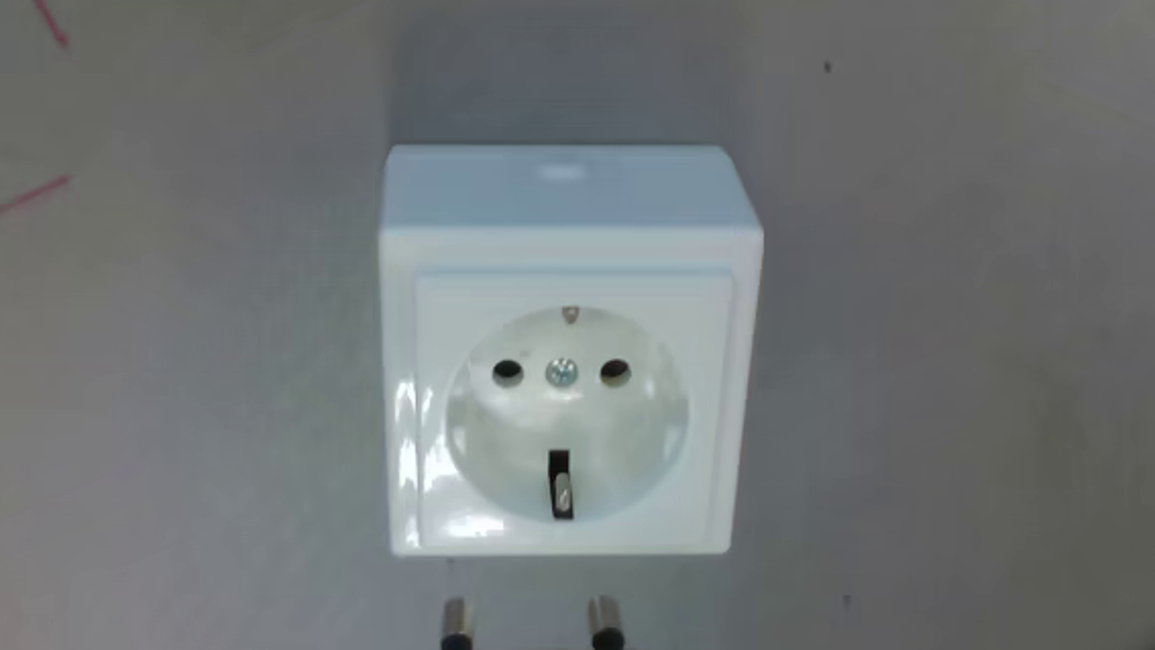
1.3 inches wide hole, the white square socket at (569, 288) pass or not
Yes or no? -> no
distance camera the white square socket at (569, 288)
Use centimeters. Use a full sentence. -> The white square socket at (569, 288) lies at roughly 18.5 centimeters from the camera.
